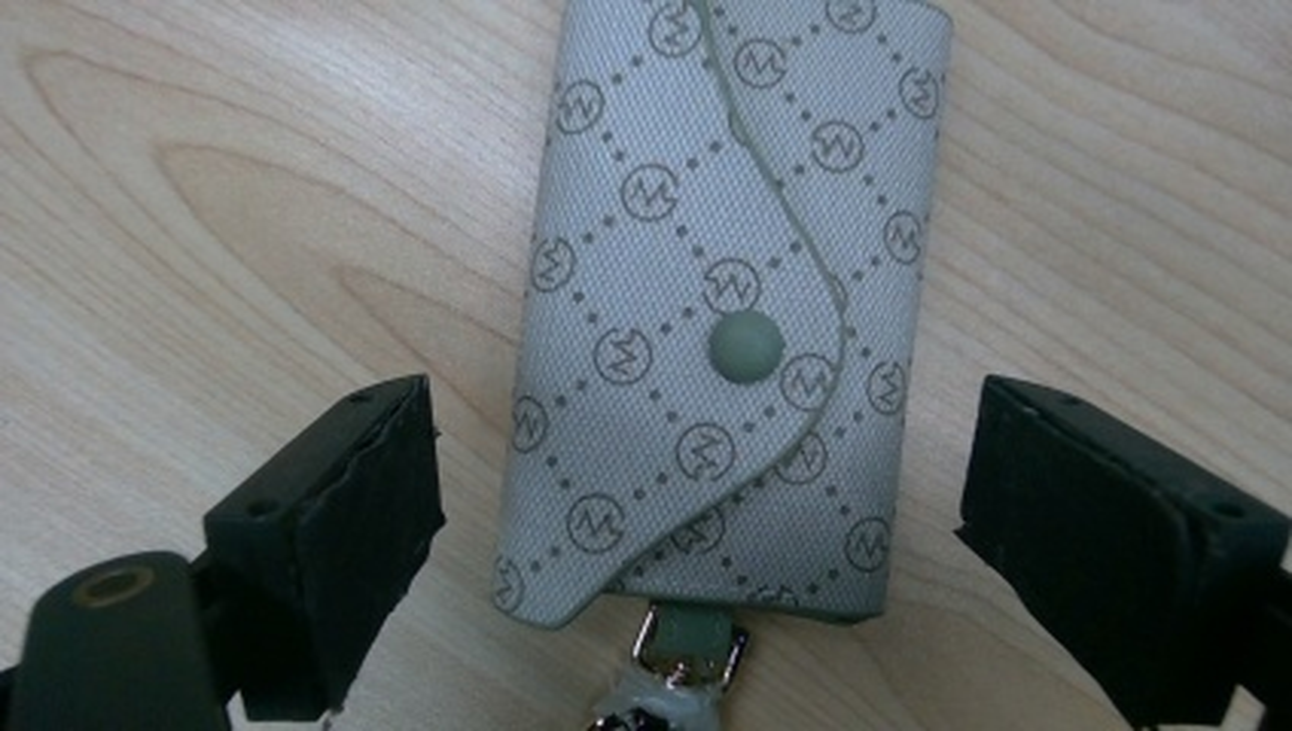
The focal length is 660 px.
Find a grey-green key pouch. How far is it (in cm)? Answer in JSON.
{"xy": [717, 229], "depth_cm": 9.7}
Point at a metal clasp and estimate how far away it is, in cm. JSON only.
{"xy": [644, 638], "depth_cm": 11.5}
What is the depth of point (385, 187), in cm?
11.9
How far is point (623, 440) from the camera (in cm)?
9.6
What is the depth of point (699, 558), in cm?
9.9
